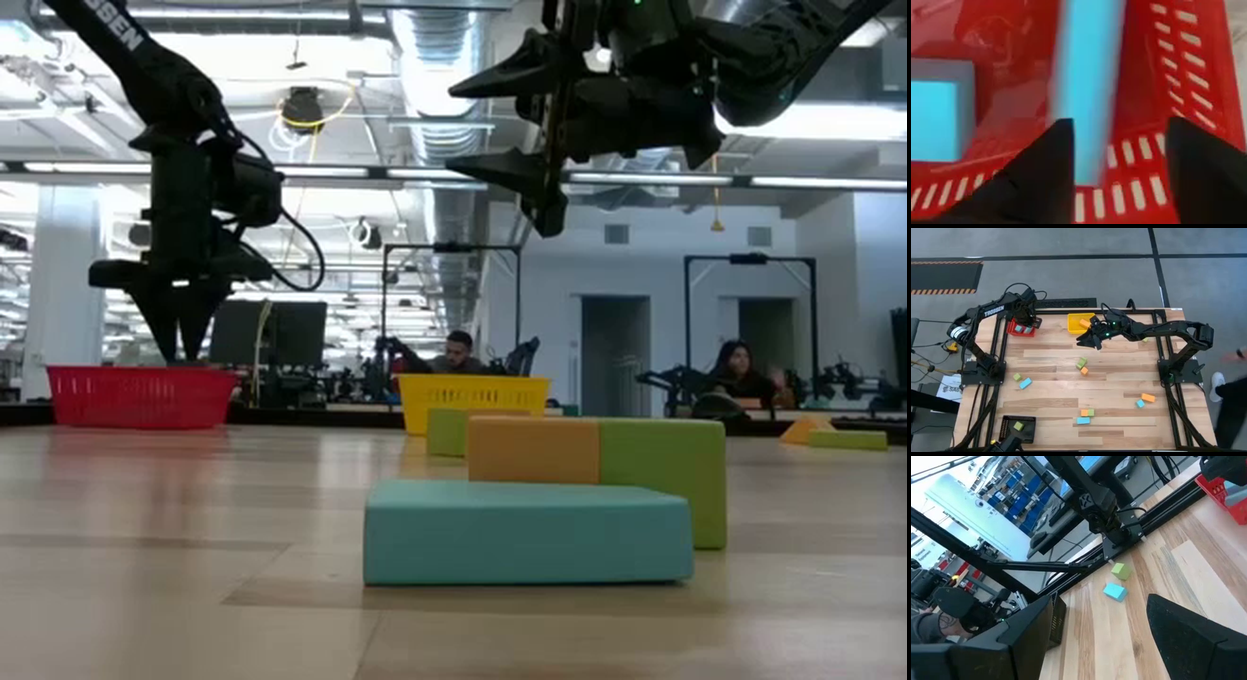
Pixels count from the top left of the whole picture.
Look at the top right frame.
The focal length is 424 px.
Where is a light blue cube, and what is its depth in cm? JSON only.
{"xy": [923, 108], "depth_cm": 14.5}
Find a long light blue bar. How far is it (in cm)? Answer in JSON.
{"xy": [1096, 21], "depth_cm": 13.4}
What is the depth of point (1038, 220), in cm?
6.1
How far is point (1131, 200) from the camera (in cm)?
14.6
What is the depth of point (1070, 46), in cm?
13.6
